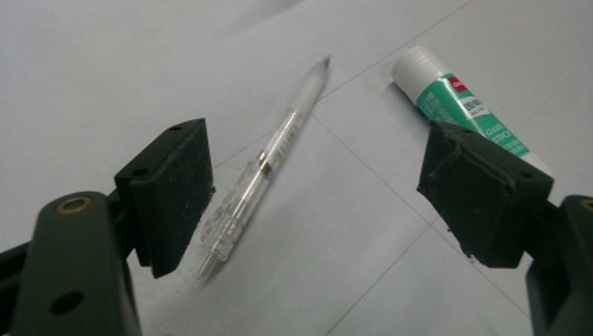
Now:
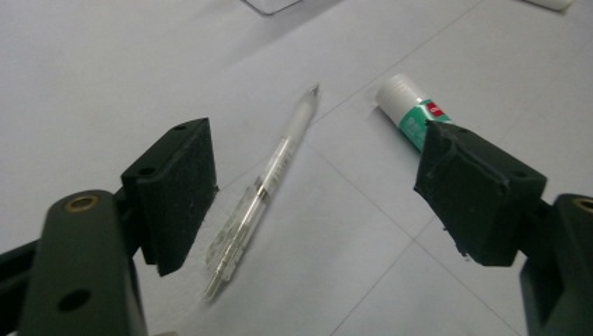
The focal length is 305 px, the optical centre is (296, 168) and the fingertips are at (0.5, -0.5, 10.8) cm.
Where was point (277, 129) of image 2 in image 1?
[284, 102]
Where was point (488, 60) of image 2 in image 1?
[515, 37]
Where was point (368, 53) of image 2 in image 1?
[384, 27]
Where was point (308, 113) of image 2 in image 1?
[318, 86]
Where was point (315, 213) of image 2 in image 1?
[322, 192]
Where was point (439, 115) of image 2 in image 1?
[462, 90]
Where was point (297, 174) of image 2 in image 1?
[304, 149]
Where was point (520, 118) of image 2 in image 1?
[549, 100]
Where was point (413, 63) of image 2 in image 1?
[432, 38]
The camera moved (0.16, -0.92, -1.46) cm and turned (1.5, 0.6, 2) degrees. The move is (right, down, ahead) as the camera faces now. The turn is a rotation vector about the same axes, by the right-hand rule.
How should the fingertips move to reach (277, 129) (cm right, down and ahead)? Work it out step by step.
Match in image 1: (284, 102)
Lens distortion: small
Corrected for the turn = (284, 102) rotated by (-1.5, -0.6, -2) degrees = (279, 111)
Disparity in y = 111 − 129 = -18 px
Pixels from centre = 111 − 168 = -57 px
Depth = (focal length × move down − pixels from centre × move ahead) ÷ disparity = (305 × (-0.92) − (-57) × (-1.46)) ÷ (-18) = (-280.6 − 83.22) ÷ (-18) = -363.82 ÷ (-18) = 20.2 cm
Right of the camera = (x − centre x) × depth ÷ focal length = (277 − 296) × 20.2 ÷ 305 = -1.3 cm
Down from the camera = (y − centre y) × depth ÷ focal length = (129 − 168) × 20.2 ÷ 305 = -2.6 cm
Offset = (right, down, depth) − fingertips = (-1.3, -2.6, 20.2) − (0.5, -0.5, 10.8) = (-1.8, -2.1, 9.4) cm
Between the fingers? no
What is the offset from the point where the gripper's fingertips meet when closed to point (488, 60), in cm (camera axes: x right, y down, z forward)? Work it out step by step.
Match in image 1: (515, 37)
Lens distortion: small
Corrected for the turn = (515, 37) rotated by (-1.5, -0.6, -2) degrees = (503, 40)
Disparity in y = 40 − 60 = -20 px
Pixels from centre = 40 − 168 = -128 px
Depth = (focal length × move down − pixels from centre × move ahead) ÷ disparity = (305 × (-0.92) − (-128) × (-1.46)) ÷ (-20) = (-280.6 − 186.88) ÷ (-20) = -467.48 ÷ (-20) = 23.4 cm
Right of the camera ≈ 14.9 cm
Down from the camera ≈ -8.3 cm
Offset = (right, down, depth) − fingertips = (14.9, -8.3, 23.4) − (0.5, -0.5, 10.8) = (14.4, -7.8, 12.6) cm
Between the fingers? no
